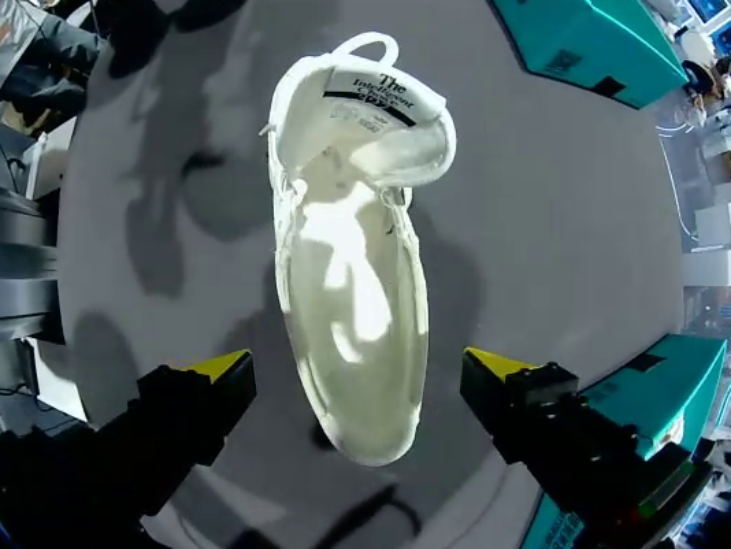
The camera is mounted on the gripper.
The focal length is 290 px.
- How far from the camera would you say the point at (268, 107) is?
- The camera is 0.231 m from the point at (268, 107).
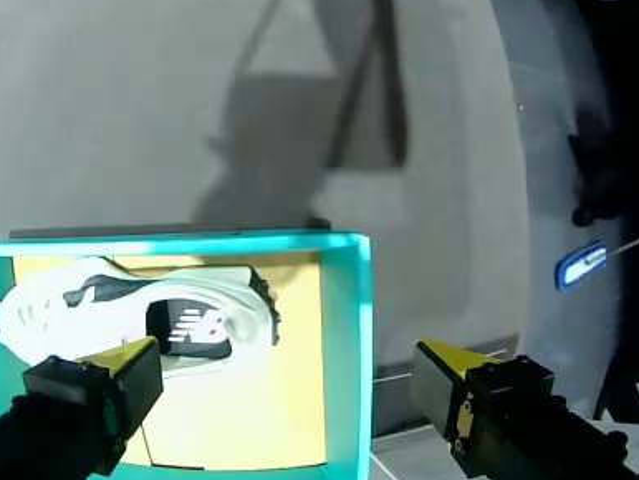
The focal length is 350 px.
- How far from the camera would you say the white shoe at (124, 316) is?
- The camera is 0.228 m from the white shoe at (124, 316).
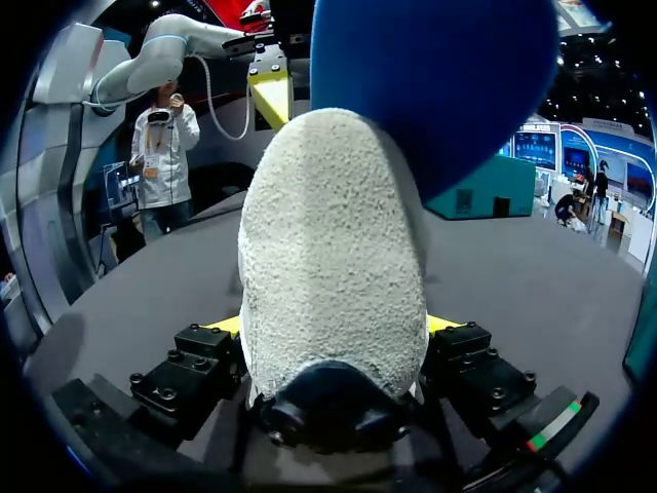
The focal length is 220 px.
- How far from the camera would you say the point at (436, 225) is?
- The camera is 0.358 m from the point at (436, 225).
